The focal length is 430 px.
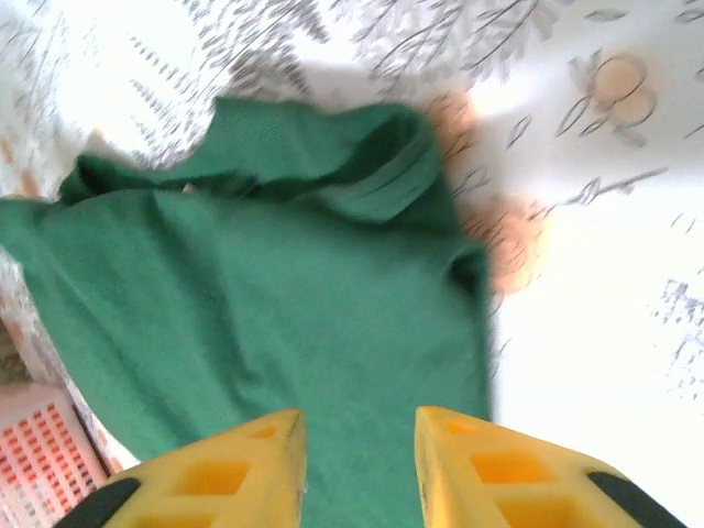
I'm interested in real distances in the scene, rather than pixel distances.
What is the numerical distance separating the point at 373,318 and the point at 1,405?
0.485m

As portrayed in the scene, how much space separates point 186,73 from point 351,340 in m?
0.135

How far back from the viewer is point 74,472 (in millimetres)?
461

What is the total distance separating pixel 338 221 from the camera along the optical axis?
13.1 centimetres

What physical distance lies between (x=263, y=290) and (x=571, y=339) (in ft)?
0.339

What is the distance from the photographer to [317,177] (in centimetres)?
14.3

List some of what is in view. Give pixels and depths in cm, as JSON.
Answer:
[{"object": "green cloth", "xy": [275, 287], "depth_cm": 15.3}]

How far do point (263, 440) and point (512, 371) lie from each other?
94mm

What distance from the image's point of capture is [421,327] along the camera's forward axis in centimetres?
12.5

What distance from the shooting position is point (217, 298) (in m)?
0.194

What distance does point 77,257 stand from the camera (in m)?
0.222

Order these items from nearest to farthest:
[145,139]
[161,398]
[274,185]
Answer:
1. [274,185]
2. [145,139]
3. [161,398]

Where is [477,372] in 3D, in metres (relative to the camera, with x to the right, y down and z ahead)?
(0.037, 0.033, 0.129)

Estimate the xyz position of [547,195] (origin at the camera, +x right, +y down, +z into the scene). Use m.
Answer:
(0.052, -0.019, 0.116)

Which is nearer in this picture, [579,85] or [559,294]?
[579,85]

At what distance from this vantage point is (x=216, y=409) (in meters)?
0.211

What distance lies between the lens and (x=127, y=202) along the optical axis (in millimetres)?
204

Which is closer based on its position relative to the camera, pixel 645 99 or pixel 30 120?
pixel 645 99
